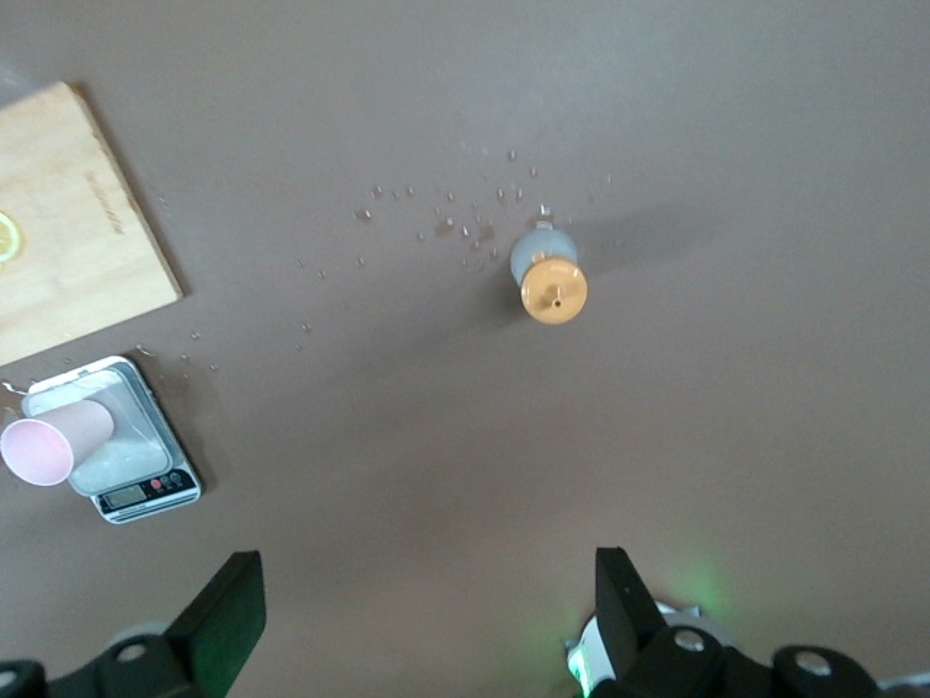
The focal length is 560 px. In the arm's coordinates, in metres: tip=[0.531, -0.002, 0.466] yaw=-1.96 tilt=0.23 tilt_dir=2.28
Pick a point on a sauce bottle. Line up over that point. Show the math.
Sauce bottle: at (547, 278)
Spot straight below the gripper: (498, 269)
Error right in the image ≈ 0.045 m
Error up in the image ≈ 0.022 m
Image right, in the arm's axes = (cos(yaw), sin(yaw)) = (cos(-1.96), sin(-1.96)) = (-0.379, -0.925)
Image up, in the arm's axes = (-sin(yaw), cos(yaw)) = (0.925, -0.379)
Move = error right × image right + error up × image up = 0.045 × (-0.379, -0.925) + 0.022 × (0.925, -0.379) = (0.003, -0.050) m
Target = tip + move = (0.531, -0.002) + (0.003, -0.050) = (0.534, -0.052) m
Distance to move = √(0.003² + (-0.050)²) = 0.050 m
Lined up already (within 0.02 m)? 0.050 ≥ 0.02, so no
